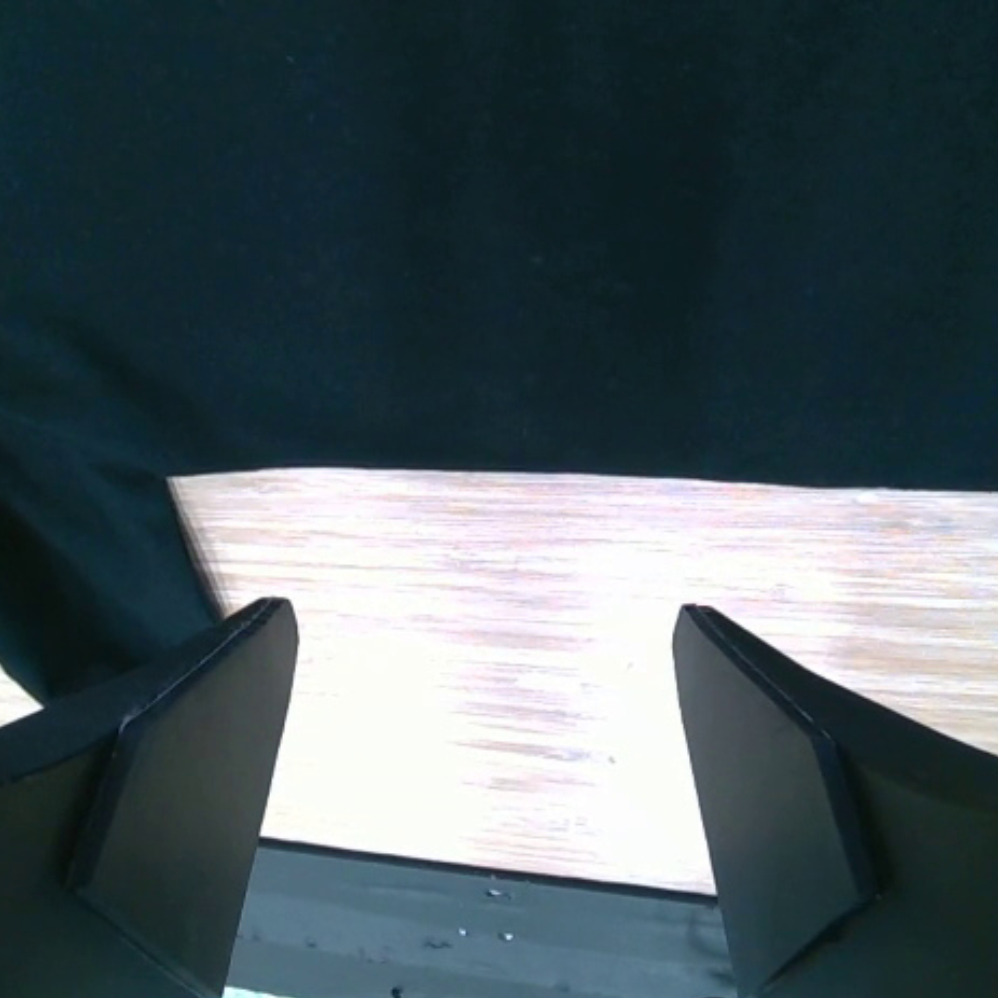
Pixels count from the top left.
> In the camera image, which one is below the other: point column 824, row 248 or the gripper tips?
The gripper tips.
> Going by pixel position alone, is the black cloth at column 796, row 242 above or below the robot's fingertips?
Above.
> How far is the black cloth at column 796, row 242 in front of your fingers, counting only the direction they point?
7.0 cm.
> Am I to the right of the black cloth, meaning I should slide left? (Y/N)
N.
